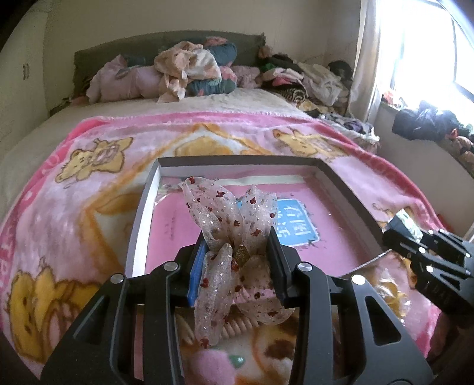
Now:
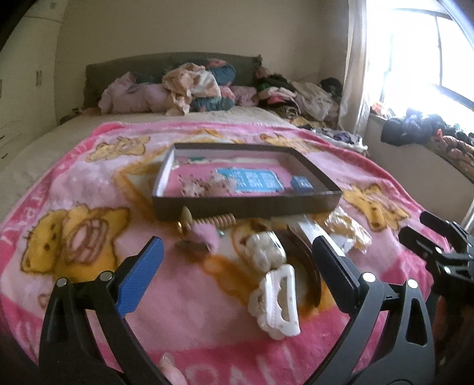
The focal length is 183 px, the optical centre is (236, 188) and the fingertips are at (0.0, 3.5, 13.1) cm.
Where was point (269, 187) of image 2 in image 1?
[299, 236]
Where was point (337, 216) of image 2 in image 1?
[383, 284]
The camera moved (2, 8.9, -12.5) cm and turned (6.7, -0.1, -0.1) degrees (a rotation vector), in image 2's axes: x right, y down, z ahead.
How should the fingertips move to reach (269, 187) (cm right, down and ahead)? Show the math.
In image 1: (299, 236)
Lens distortion: small
Corrected for the turn = (299, 236) rotated by (-6.7, 0.1, 0.1) degrees = (302, 260)
Shift in y = 260 - 187 = 73 px
Pixels from centre = 260 - 188 = 72 px
Depth = (focal length * move down - pixels from centre * move ahead) / shift = (183 * 8.9 - 72 * (-12.5)) / 73 = (1628.7 - (-900)) / 73 = 2528.7 / 73 = 34.6 cm
Right of the camera = (x - centre x) * depth / focal length = (269 - 236) * 34.6 / 183 = 6.2 cm
Down from the camera = (y - centre y) * depth / focal length = (187 - 188) * 34.6 / 183 = -0.2 cm
Offset = (right, down, depth) - fingertips = (6.2, -0.2, 34.6) - (0.0, 3.5, 13.1) = (6.2, -3.7, 21.5) cm
Between the fingers? no
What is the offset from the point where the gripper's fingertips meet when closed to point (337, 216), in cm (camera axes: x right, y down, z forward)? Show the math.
In image 1: (383, 284)
Lens distortion: too large to triangulate
Estimated depth ~ 25.5 cm
Right of the camera ~ 16.0 cm
Down from the camera ~ 4.4 cm
Offset = (right, down, depth) - fingertips = (16.0, 4.4, 25.5) - (0.0, 3.5, 13.1) = (16.0, 0.9, 12.4) cm
Between the fingers? no
